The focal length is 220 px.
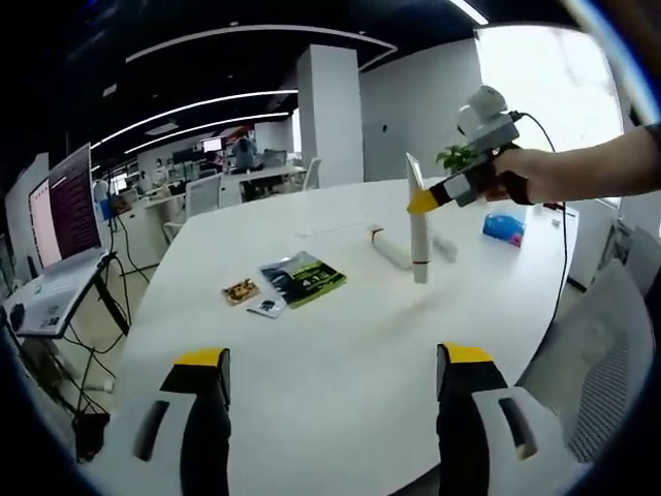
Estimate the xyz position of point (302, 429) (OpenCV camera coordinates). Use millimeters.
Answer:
(-33, 185, 163)

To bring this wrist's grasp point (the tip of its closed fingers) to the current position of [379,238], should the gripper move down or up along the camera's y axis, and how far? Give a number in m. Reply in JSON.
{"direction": "up", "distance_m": 0.072}

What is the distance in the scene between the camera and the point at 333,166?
9.775 ft

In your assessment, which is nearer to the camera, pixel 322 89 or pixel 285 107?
pixel 322 89

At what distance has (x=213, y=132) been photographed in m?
4.847

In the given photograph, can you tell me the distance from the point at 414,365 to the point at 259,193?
3.830 metres

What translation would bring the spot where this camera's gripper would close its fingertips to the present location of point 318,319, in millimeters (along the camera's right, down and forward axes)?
(-22, 57, 190)

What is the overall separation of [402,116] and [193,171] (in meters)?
4.802

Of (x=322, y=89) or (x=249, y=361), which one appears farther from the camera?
(x=322, y=89)

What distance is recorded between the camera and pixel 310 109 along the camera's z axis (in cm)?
261.2

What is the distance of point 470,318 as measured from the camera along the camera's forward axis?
0.912 feet

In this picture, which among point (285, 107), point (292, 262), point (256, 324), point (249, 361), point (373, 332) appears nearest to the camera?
point (249, 361)

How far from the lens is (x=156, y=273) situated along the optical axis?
455mm

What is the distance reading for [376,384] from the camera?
209 mm

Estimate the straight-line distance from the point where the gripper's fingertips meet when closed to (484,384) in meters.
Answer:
0.091

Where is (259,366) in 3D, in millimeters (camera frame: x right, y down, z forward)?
(-96, 151, 238)

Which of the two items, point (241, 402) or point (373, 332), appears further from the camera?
point (373, 332)

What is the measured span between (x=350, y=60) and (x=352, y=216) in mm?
3124

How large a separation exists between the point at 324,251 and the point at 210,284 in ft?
0.891

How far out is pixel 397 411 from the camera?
174mm

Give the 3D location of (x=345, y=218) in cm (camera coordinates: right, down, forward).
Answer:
(3.5, -9.6, 71.1)

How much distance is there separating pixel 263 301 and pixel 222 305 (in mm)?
81

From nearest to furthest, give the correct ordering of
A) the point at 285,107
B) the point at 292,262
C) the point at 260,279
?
the point at 260,279 < the point at 292,262 < the point at 285,107

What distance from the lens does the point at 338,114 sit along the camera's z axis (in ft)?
8.777

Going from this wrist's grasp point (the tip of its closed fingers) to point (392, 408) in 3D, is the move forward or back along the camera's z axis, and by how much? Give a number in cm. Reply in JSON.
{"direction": "forward", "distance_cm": 5.4}

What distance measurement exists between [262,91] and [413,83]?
3.474 meters

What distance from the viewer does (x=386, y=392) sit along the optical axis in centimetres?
19.9
